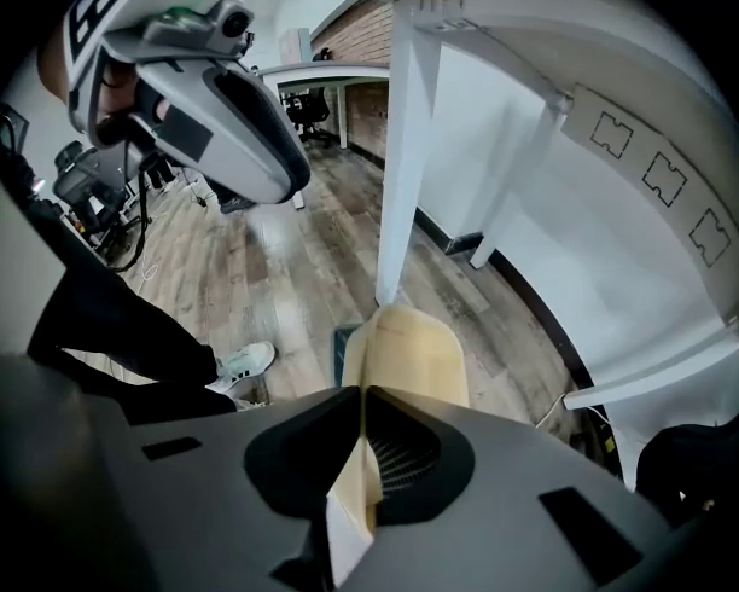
<question>what depth is the spot at pixel (260, 365) at
Roughly is fine.</question>
<answer>Around 515 mm</answer>
<question>Let me know the depth of the spot at pixel (222, 170). Roughly is fine.</question>
<answer>Around 61 mm</answer>
<question>how far is it the spot at pixel (372, 207) to the spot at pixel (222, 170)
Roughly is fine.</question>
<answer>Around 1079 mm</answer>
<question>I'm trying to tell which is farther from the camera, the spot at pixel (390, 277) or the spot at pixel (372, 207).</question>
<answer>The spot at pixel (372, 207)</answer>
<question>Estimate the camera's range to the spot at pixel (284, 209). Roughly is fine.</question>
<answer>Around 1007 mm</answer>
